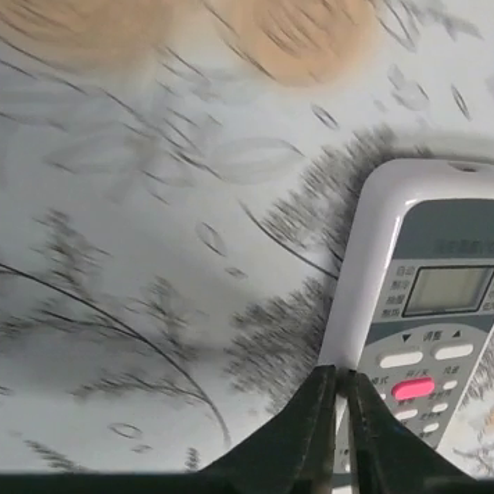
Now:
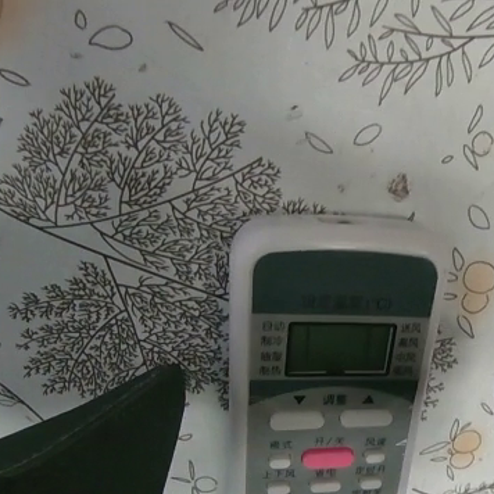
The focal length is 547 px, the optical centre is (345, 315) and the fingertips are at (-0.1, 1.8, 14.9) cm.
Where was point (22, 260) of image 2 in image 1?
[263, 276]
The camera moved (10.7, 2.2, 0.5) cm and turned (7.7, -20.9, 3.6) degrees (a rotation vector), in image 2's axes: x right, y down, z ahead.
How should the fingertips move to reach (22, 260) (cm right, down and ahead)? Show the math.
Match in image 1: (263, 276)
Lens distortion: small
Without the rotation = (263, 276) rotated by (-7.7, 20.9, -3.6) degrees = (465, 349)
Disparity in x = 465 - 22 = 443 px
Pixels from centre = 465 - 345 = 120 px
Depth = (focal length * move right - pixels from centre * move ahead) / disparity = (547 * 10.7 - 120 * 0.5) / 443 = (5852.9 - 60) / 443 = 5792.9 / 443 = 13.1 cm
Right of the camera = (x - centre x) * depth / focal length = (22 - 345) * 13.1 / 547 = -7.7 cm
Down from the camera = (y - centre y) * depth / focal length = (260 - 315) * 13.1 / 547 = -1.3 cm
Offset = (right, down, depth) - fingertips = (-7.7, -1.3, 13.1) - (-0.1, 1.8, 14.9) = (-7.6, -3.1, -1.8) cm
Between the fingers? no
